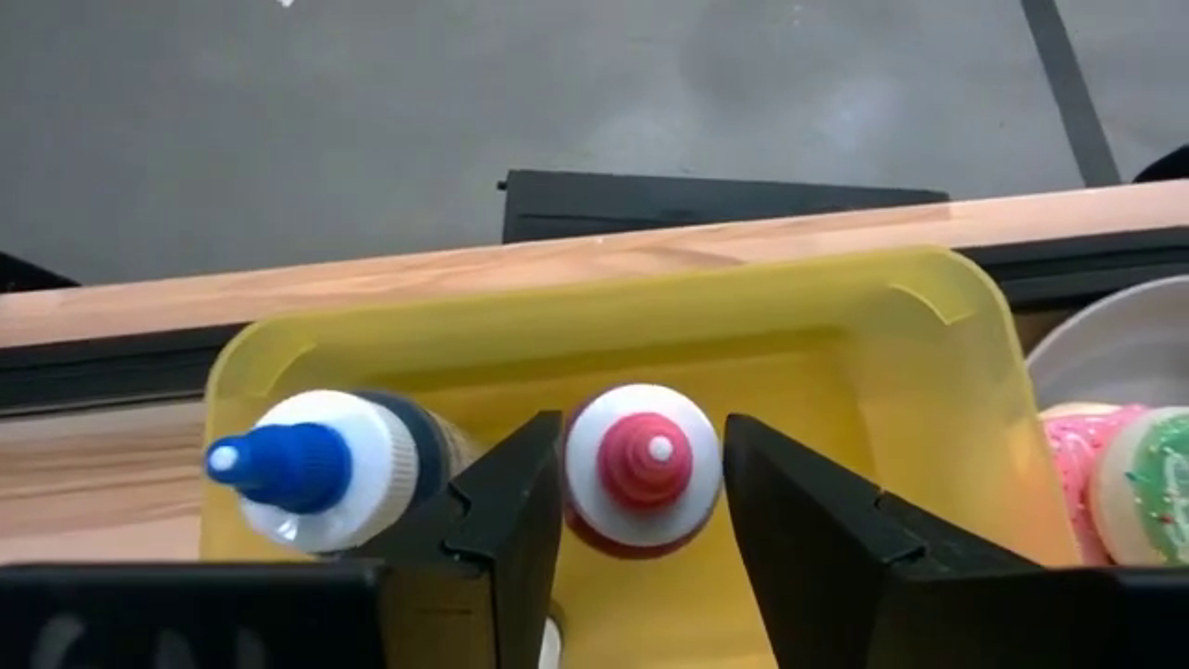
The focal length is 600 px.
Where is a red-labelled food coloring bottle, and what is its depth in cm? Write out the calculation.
Location: (641, 454)
Edges: (636, 383), (648, 556)
Size in pixels = √((648 - 636)² + (556 - 383)²) = 173 px
Physical size ≈ 2.8 cm
Distance from the camera = focal length · physical size / size in pixels = 600 · 2.8 / 173 = 9.7 cm
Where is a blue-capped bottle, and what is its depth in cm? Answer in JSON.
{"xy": [344, 456], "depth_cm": 9.6}
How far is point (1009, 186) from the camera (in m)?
1.146
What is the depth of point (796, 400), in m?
0.199
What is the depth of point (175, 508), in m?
0.190
